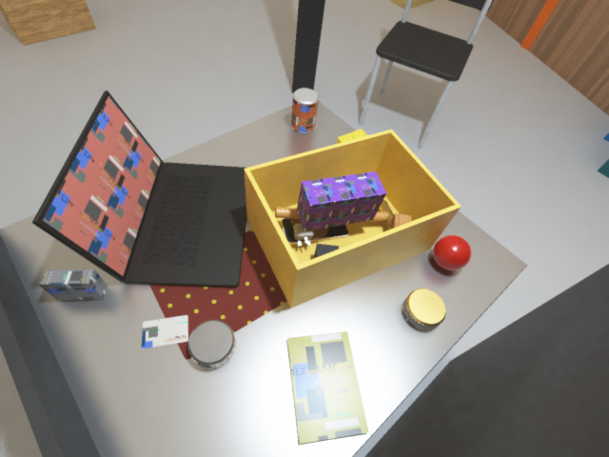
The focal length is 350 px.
<question>Under 36 cm from the camera, the book at (325, 387)? Answer in JSON.</question>
<answer>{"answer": false}</answer>
<question>What distance is the can at (423, 309) from the camera at in cm? Answer in JSON.</question>
<answer>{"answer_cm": 73.0}</answer>
<question>Does the surface at (360, 162) or the surface at (408, 53) sit farther from the camera? Answer in JSON.</question>
<answer>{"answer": "surface at (408, 53)"}</answer>
<question>what depth is the box at (340, 200) at
Answer in cm. Answer in JSON.</question>
<answer>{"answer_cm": 71.3}</answer>
<question>What depth would a depth sensor at the camera report for the laptop at (146, 208) in cm? Answer in JSON.</question>
<answer>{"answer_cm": 83.1}</answer>
